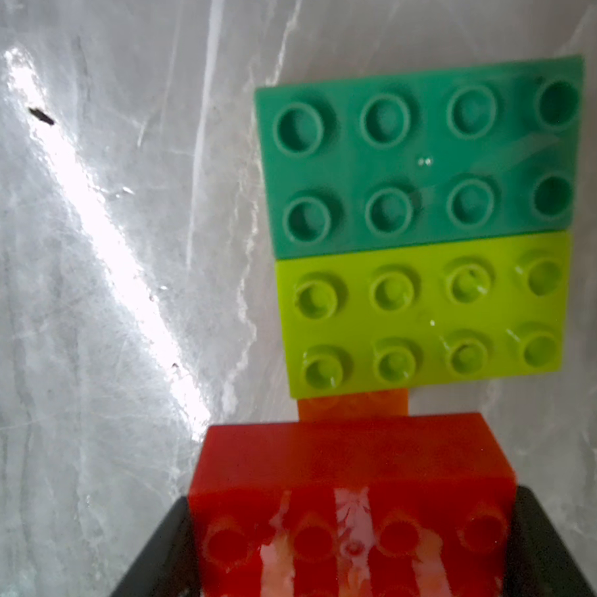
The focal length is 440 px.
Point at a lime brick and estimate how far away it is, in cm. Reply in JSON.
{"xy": [422, 314], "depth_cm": 9.6}
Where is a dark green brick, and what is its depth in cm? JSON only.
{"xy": [418, 157], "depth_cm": 8.7}
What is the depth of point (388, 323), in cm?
9.7
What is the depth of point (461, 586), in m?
0.073
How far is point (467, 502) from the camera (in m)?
0.082
